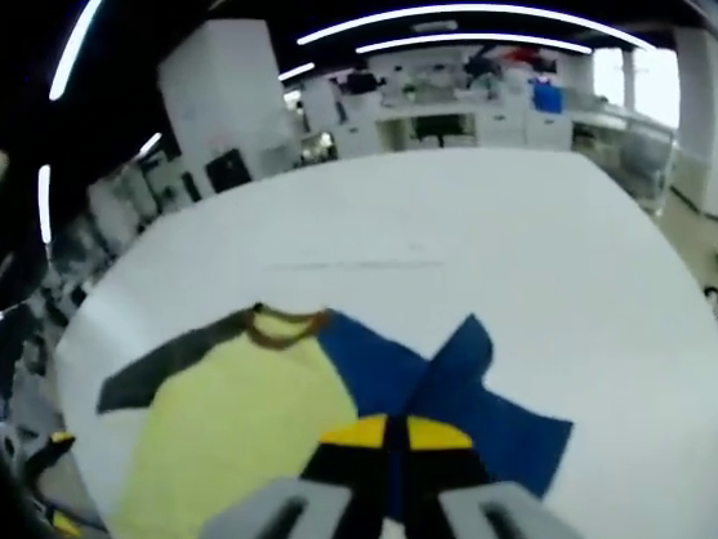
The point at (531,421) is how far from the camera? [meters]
The camera is 0.150 m from the point at (531,421).
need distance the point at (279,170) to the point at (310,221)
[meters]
They're about 2.403 m apart.
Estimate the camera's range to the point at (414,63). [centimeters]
The point at (414,63) sits about 460.5 cm away.
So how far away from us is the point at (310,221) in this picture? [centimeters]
58.0 cm.
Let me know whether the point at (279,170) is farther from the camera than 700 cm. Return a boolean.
false
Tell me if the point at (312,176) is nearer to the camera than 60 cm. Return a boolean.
false
